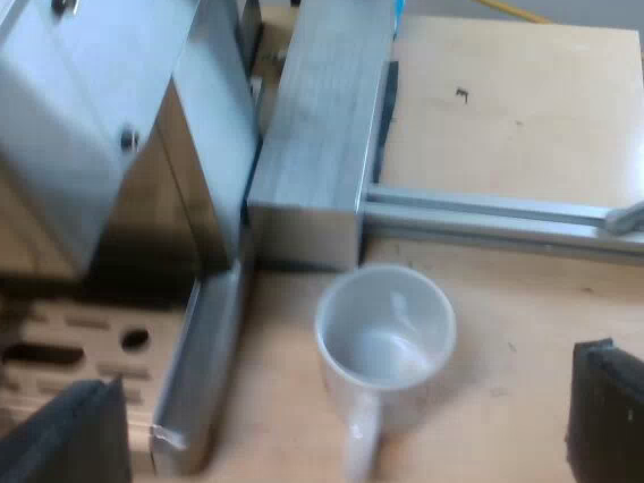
Q: Determine whether pixel [540, 447] or pixel [304, 261] is closer to the camera.
A: pixel [540, 447]
B: pixel [304, 261]
A: A: pixel [540, 447]
Q: depth of the pale mug at [387, 327]
A: 39 inches
B: 27 inches
C: 18 inches
A: C: 18 inches
Q: What's the range from the camera to pixel [336, 356]?
A: 8 inches
B: 18 inches
A: B: 18 inches
Q: Give me the range from the camera to pixel [607, 181].
A: 23 inches
B: 42 inches
A: A: 23 inches
Q: Measure how far pixel [336, 356] and pixel [304, 261] are from each other.
A: 7 inches
B: 11 inches
C: 17 inches
D: 4 inches
A: D: 4 inches
